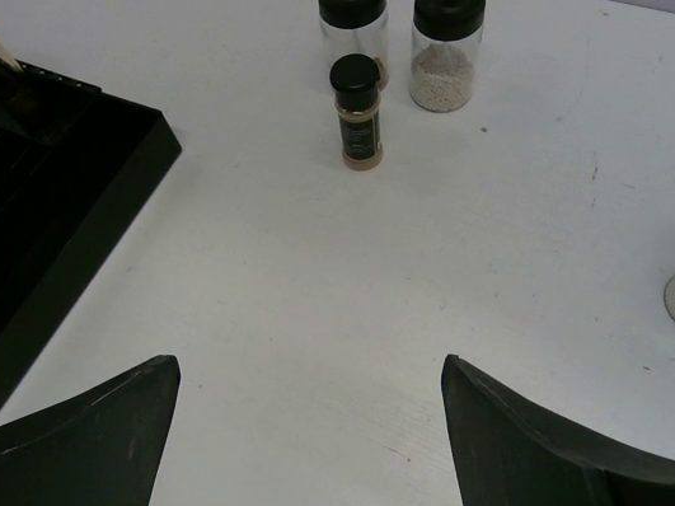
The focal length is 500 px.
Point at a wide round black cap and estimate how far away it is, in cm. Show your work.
Position in the image: (356, 73)
Edges: (355, 54), (355, 111)
Size in pixels = 111 - 54 = 57 px
Physical size ≈ 4.5 cm
Distance = focal length × physical size / size in pixels = 500 × 4.5 / 57 = 39.5 cm
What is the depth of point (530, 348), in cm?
40.7
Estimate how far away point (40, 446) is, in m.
0.080
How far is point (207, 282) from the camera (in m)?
0.467
